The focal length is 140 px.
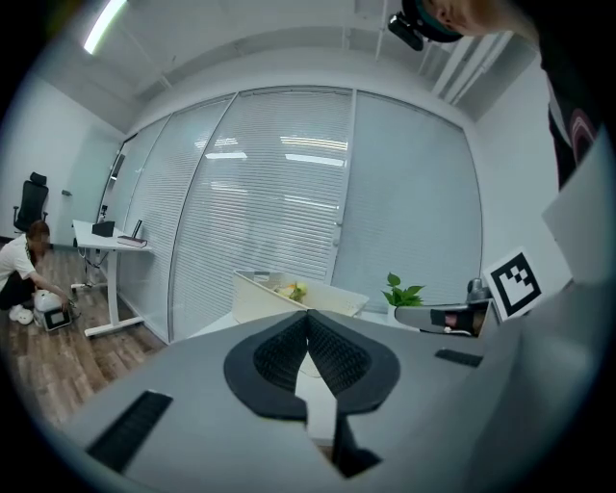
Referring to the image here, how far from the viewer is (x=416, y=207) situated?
0.726 meters

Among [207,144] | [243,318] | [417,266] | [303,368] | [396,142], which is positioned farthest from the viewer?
[207,144]

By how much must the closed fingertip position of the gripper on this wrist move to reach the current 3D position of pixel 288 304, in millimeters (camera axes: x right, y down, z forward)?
(-44, 63, 156)

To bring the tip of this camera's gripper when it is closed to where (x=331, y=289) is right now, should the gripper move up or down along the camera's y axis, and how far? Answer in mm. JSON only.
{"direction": "down", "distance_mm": 103}

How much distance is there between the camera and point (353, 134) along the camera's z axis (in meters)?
0.805

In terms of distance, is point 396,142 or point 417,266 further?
point 396,142

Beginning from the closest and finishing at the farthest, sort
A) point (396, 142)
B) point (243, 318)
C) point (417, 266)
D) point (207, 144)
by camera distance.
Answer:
point (243, 318) < point (417, 266) < point (396, 142) < point (207, 144)

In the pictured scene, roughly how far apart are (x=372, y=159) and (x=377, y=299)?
0.826 meters

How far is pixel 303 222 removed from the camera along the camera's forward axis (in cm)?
78.1

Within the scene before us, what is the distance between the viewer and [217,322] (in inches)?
13.09

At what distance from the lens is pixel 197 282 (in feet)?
2.673

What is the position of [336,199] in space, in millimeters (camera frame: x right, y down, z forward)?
(161, -246, 773)

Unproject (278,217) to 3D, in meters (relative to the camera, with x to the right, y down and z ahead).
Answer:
(-0.160, -0.153, 0.799)

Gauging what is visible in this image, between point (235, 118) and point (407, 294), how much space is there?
169.1 cm

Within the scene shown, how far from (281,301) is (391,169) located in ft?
3.086

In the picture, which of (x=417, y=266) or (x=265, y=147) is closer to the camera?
(x=417, y=266)

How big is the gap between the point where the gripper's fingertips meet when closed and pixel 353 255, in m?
0.667

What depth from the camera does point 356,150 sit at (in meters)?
0.793

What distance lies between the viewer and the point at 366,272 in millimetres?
719

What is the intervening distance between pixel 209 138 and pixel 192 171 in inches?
13.17

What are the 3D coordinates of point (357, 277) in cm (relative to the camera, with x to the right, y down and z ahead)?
(26.2, 17.4, 72.0)

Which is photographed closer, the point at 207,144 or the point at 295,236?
the point at 295,236

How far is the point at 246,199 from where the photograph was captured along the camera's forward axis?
82.9 centimetres

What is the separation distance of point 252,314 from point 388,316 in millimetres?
524

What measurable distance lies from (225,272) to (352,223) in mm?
790

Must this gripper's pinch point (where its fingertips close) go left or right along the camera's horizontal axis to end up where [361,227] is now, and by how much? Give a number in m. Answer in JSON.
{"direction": "right", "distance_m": 0.282}

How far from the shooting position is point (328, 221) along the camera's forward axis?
30.17 inches
